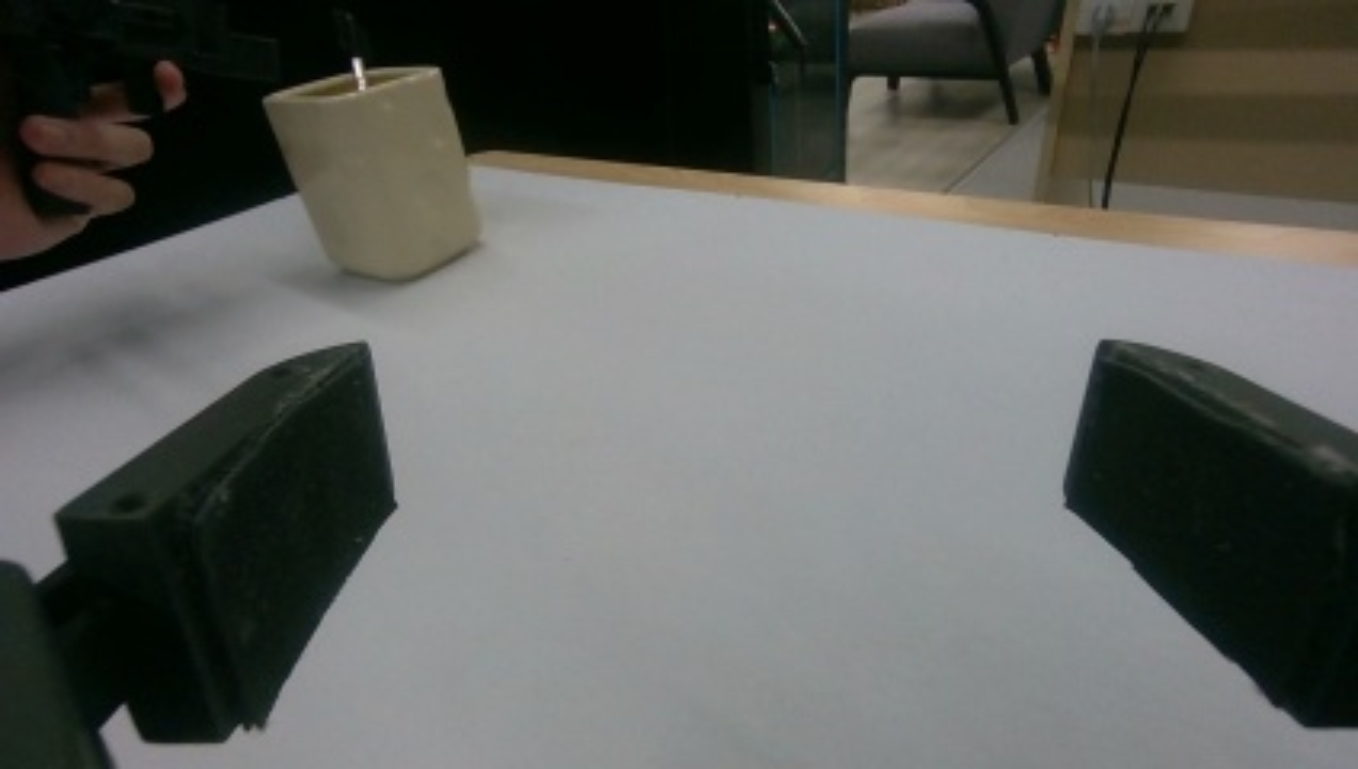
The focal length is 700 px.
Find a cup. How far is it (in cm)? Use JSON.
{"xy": [369, 139], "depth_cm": 37.4}
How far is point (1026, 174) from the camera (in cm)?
247.2
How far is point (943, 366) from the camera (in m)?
0.28
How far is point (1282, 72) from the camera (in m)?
1.15
